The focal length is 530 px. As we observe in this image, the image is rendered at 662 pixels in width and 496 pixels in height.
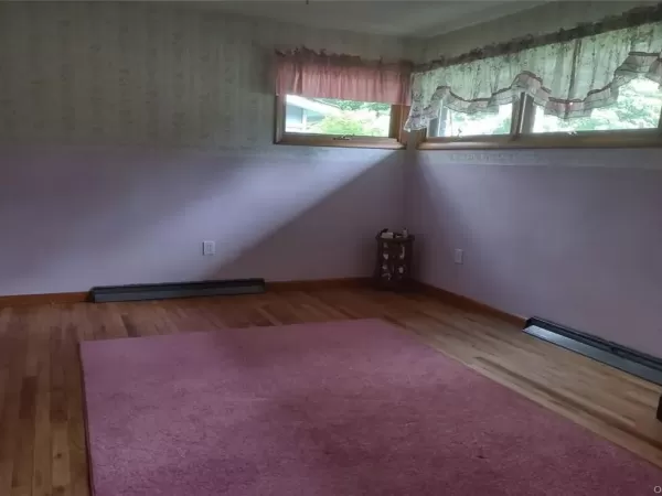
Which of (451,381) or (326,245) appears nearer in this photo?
(451,381)

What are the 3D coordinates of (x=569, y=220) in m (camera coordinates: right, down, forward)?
(1.43, -0.16, 3.25)

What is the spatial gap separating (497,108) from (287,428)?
2.59 meters

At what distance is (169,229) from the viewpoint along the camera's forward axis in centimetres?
392

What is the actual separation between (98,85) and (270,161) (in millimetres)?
1332

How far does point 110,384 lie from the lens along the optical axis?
2.36 metres

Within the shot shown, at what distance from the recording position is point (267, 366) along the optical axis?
8.73 feet

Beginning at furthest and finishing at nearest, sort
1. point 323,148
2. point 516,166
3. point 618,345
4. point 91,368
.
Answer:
point 323,148 → point 516,166 → point 618,345 → point 91,368

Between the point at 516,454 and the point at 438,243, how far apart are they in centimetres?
253

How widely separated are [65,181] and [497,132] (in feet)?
9.91

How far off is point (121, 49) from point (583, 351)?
3493 millimetres

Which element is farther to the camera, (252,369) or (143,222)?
(143,222)

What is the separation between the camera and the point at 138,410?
2.13 metres

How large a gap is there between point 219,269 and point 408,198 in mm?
1753

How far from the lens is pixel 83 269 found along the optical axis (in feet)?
12.2

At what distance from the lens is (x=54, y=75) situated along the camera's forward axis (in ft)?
11.2

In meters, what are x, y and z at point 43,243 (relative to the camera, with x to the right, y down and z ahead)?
(-1.98, -0.03, 3.56)

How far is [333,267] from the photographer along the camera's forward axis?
14.9 ft

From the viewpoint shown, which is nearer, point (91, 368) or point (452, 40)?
point (91, 368)

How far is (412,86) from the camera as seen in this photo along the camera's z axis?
4373mm

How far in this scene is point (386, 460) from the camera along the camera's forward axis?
188 centimetres

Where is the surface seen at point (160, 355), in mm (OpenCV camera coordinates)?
(-895, 564, 2744)

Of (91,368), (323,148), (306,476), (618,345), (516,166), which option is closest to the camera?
(306,476)
